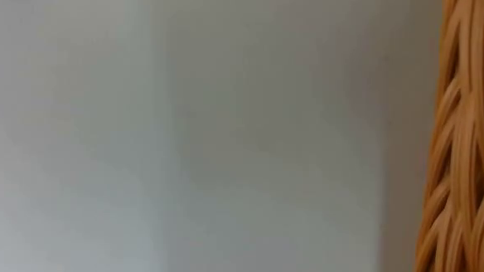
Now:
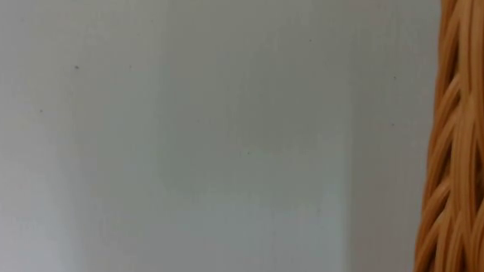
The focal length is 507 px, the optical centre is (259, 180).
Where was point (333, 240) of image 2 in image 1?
out of view
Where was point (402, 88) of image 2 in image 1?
[407, 76]
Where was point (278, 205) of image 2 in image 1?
[246, 245]
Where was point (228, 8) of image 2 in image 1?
[143, 1]
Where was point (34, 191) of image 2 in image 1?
out of view
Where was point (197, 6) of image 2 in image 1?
[98, 3]
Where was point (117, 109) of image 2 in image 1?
[9, 153]
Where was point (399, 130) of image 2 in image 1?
[408, 132]
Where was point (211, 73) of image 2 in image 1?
[132, 90]
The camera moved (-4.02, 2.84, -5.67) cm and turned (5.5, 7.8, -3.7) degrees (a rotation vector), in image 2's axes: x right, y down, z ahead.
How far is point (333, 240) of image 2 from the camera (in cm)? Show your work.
Match in image 1: out of view, so can't triangulate
Estimated depth: about 25.2 cm
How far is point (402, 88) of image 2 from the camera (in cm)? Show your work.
Match in image 1: (407, 76)
Lens distortion: small
With the camera's turn undone = (407, 76) rotated by (-5.5, -7.8, 3.7) degrees = (338, 135)
Parallax in x = 338 - 402 = -64 px
Pixels from centre = 338 - 259 = 79 px
Depth = (focal length * move right - pixels from centre * move ahead) / parallax = (507 * (-4.02) - 79 * (-5.67)) / (-64) = (-2038.14 - (-447.93)) / (-64) = -1590.21 / (-64) = 24.8 cm
